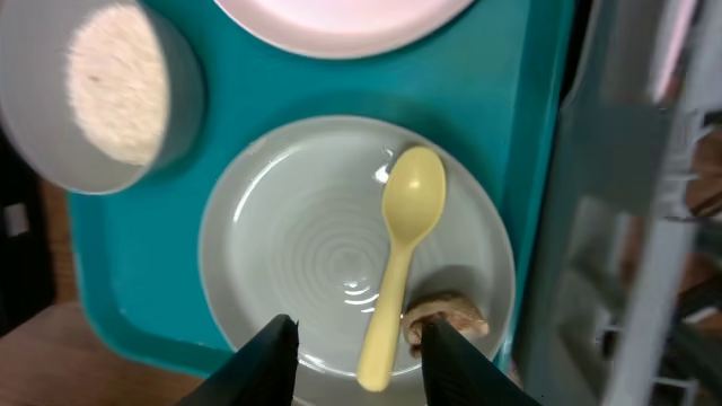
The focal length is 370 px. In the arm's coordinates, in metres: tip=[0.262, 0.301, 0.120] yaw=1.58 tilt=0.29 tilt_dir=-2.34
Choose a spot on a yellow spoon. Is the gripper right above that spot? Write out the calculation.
Yellow spoon: at (397, 276)
Spot straight below the gripper: (401, 217)
Gap right in the picture ~ -0.001 m
Gap up in the picture ~ -0.038 m
Picture right, in the arm's axes = (cos(yaw), sin(yaw)) = (cos(1.58), sin(1.58)) = (-0.009, 1.000)
Picture up, in the arm's axes = (-sin(yaw), cos(yaw)) = (-1.000, -0.009)
Move = gap right * picture right + gap up * picture up = -0.001 * (-0.009, 1.000) + (-0.038) * (-1.000, -0.009) = (0.038, -0.001) m
Goal = tip + move = (0.262, 0.301) + (0.038, -0.001) = (0.300, 0.300) m
Length of the move = sqrt(0.038**2 + (-0.001)**2) = 0.038 m
Lined up (within 0.02 m)? 0.038 >= 0.02, so no
